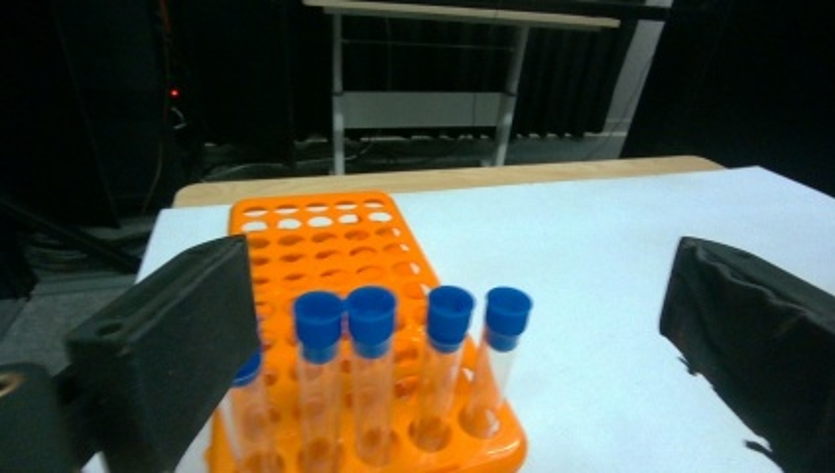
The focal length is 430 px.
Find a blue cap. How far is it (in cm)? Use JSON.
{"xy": [373, 302], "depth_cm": 13.5}
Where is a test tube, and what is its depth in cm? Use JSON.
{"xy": [509, 300], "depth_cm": 15.5}
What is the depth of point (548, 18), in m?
1.370
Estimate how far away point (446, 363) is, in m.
0.153
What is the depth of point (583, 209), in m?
0.473
